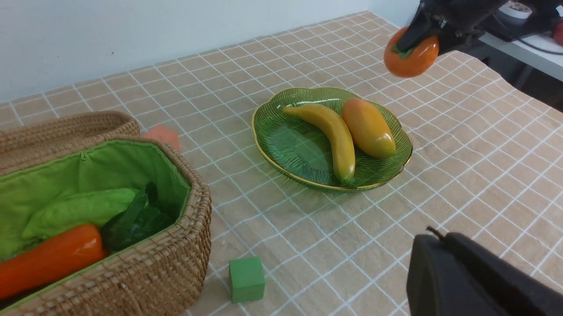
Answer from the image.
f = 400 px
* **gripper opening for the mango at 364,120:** 0.059 metres.
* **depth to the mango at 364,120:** 0.648 metres.
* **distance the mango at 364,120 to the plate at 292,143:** 0.125 metres.
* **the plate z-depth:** 0.675 metres.
